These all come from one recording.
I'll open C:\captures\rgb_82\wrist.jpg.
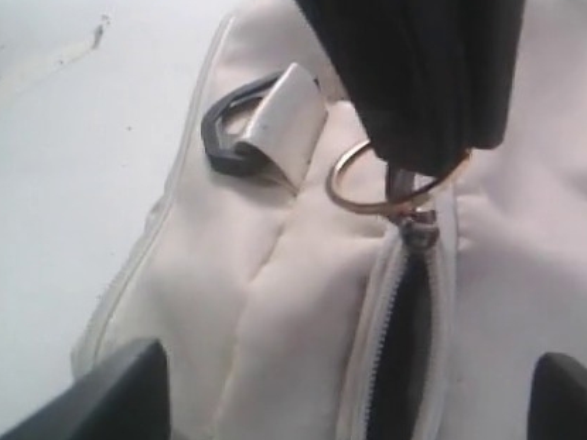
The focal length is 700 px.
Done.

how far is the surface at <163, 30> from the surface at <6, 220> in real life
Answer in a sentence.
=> My estimate is 14.0 cm.
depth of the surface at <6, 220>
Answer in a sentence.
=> Its depth is about 36.3 cm.
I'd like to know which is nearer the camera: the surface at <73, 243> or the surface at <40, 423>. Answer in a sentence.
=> I'd say the surface at <40, 423>.
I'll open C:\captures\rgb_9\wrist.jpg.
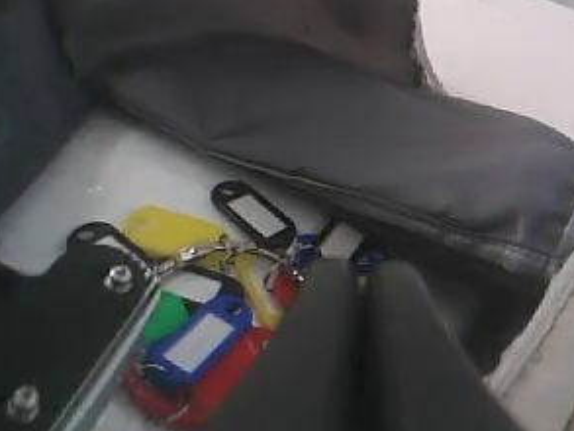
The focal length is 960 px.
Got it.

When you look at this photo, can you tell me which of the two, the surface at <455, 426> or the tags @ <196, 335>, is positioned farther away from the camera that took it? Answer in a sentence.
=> The tags @ <196, 335> are further away.
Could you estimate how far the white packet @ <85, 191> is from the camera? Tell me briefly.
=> Estimated at 45.3 cm.
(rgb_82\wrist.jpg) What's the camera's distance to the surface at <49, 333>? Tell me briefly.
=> 33.4 cm, roughly.
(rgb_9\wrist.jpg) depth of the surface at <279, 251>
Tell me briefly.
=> Close to 44.4 cm.
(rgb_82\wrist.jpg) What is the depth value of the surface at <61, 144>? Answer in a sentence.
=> It's 38.3 cm away.
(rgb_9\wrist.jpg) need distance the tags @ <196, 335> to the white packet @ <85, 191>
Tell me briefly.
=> Just about 9.3 cm.
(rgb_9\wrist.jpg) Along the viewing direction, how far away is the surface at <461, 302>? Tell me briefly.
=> 44.3 cm or so.
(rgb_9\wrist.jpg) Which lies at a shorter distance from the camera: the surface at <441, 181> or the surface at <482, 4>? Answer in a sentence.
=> The surface at <441, 181> is nearer the lens.
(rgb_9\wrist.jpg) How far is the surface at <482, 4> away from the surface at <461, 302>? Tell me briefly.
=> Best guess: 35.7 cm.
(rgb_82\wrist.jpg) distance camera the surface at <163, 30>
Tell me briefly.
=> Looks like 41.6 cm.
